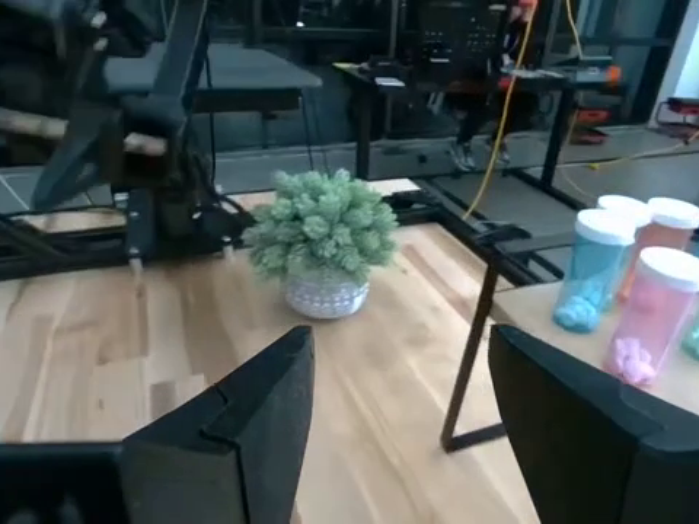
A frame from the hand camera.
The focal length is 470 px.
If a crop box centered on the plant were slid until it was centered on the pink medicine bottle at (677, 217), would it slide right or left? right
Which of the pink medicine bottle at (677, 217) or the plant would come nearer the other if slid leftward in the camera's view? the pink medicine bottle
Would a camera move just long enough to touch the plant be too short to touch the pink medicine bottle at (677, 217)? no
